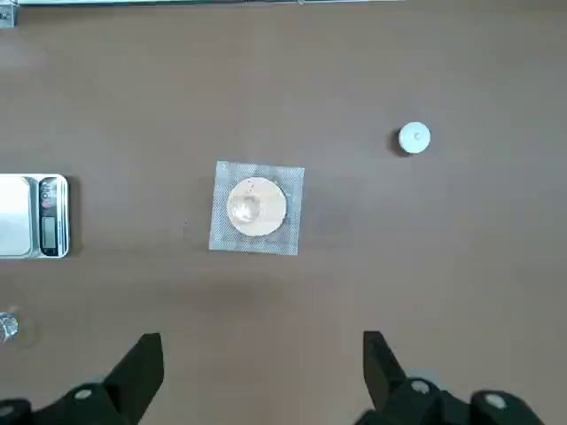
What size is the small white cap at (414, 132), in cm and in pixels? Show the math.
True size ≈ 5.3 cm
Opposite edges: (414, 121), (414, 153)
Size in the image = 153 − 121 = 32 px
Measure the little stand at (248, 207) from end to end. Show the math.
True size ≈ 8.4 cm
Opposite edges: (226, 207), (286, 207)
Size in the image = 286 − 226 = 60 px
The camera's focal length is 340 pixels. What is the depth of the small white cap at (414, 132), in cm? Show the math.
Distance = focal length × true size ÷ size in the image = 340 × 5.3 ÷ 32 = 56.3 cm
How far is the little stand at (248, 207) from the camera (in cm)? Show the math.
Distance = focal length × true size ÷ size in the image = 340 × 8.4 ÷ 60 = 47.6 cm
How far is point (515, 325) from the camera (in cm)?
59.8
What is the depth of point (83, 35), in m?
0.607
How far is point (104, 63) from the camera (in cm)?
60.7
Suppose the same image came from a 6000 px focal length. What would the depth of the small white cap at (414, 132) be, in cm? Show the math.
Distance = focal length × true size ÷ size in the image = 6000 × 5.3 ÷ 32 = 993.8 cm
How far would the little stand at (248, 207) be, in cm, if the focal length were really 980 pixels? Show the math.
Distance = focal length × true size ÷ size in the image = 980 × 8.4 ÷ 60 = 137.2 cm
